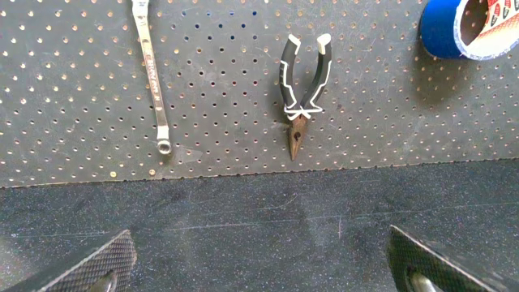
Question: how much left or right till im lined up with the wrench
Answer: left by 0.128 metres

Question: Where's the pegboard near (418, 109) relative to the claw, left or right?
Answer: right

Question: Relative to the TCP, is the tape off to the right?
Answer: yes

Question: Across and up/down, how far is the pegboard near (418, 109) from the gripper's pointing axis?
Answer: right by 0.210 metres / down by 0.041 metres

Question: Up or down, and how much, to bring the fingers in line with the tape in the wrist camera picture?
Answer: up by 0.062 metres

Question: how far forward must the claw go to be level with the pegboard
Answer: 0.290 metres

